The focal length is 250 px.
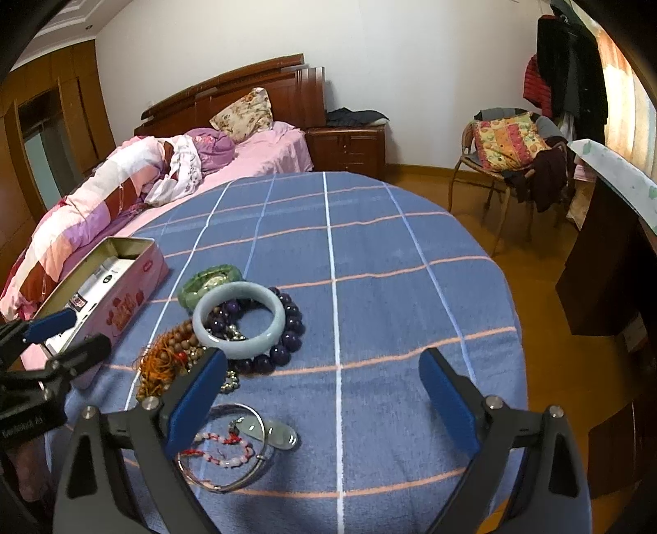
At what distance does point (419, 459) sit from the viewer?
0.109 meters

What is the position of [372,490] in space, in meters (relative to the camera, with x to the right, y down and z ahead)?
(0.029, 0.114, 0.100)

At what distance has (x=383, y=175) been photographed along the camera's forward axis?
156.2 cm

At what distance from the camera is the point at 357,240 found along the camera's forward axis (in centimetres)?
27.0

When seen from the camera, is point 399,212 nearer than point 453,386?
No

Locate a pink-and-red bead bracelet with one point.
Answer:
[222, 446]

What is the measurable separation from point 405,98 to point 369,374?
2.030 meters

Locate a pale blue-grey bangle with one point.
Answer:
(238, 318)

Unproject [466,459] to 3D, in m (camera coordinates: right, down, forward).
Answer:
(0.085, 0.103, 0.100)

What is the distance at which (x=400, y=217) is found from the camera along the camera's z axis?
0.286m

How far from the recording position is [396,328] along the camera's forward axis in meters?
0.183

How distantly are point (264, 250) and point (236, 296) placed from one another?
0.283ft

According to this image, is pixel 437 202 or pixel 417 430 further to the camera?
pixel 437 202

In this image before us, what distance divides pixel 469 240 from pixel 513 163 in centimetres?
109.1

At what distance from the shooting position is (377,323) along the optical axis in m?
0.190

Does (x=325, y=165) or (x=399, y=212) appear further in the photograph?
(x=325, y=165)

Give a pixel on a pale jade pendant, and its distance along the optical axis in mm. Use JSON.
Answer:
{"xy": [279, 436], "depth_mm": 133}

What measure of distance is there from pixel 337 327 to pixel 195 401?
5.29 inches

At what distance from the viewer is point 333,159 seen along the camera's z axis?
61.65 inches

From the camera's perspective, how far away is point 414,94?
4.642 ft

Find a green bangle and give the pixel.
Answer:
[210, 284]
